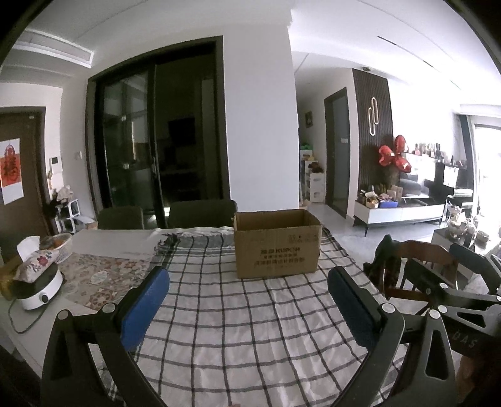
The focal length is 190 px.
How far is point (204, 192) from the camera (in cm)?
180.4
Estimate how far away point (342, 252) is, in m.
0.60
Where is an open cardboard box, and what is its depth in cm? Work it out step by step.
Position in the image: (277, 247)
Endpoints: (234, 246), (320, 241)
Apparent size = √((320 - 234)² + (246 - 241)²) = 86 px
True size ≈ 22.8 cm
Distance from the camera = focal length · true size / apparent size = 190 · 22.8 / 86 = 50.4 cm
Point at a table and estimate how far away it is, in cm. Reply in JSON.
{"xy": [110, 237], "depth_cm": 81.3}
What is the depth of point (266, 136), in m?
1.48
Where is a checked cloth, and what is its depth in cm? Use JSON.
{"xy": [237, 322], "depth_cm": 37.0}
